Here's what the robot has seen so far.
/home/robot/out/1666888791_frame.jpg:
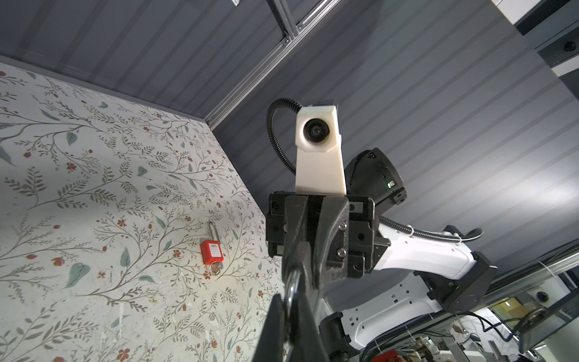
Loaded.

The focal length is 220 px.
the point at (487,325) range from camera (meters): 0.578
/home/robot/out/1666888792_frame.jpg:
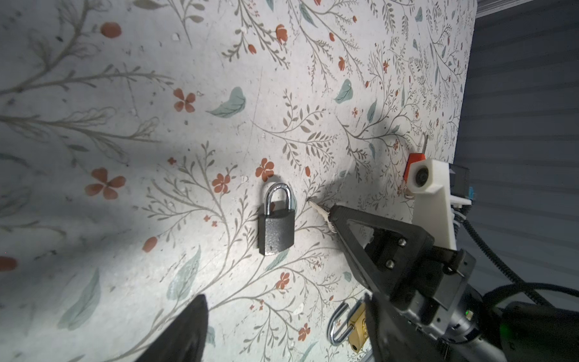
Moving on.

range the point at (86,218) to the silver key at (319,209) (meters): 0.168
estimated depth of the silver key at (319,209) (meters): 0.212
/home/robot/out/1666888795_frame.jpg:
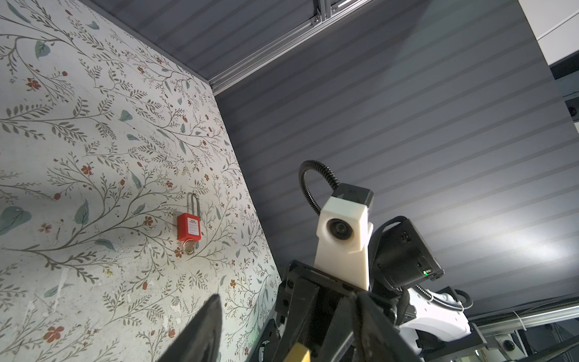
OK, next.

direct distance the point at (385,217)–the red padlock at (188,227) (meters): 0.595
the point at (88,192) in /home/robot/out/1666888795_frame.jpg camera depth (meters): 0.287
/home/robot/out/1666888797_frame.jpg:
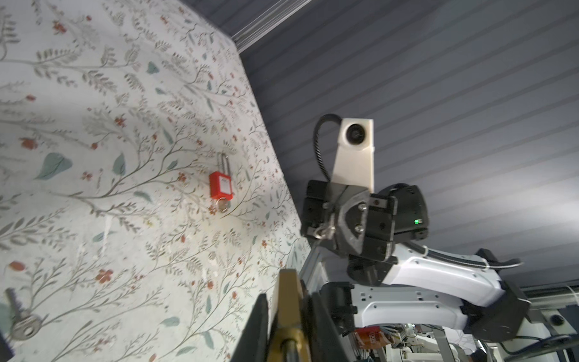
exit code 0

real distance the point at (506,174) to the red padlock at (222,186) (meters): 0.740
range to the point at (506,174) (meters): 0.591
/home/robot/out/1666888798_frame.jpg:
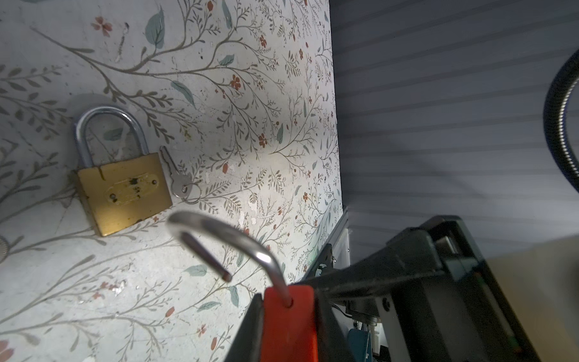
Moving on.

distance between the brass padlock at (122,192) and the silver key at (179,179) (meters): 0.051
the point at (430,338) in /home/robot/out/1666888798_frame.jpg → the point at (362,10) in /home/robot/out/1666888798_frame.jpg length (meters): 0.688
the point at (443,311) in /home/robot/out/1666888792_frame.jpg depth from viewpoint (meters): 0.161
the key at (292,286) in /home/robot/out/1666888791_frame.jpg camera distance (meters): 0.098
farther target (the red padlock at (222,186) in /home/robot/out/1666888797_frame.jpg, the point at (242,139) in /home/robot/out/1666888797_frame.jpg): point at (242,139) in /home/robot/out/1666888797_frame.jpg
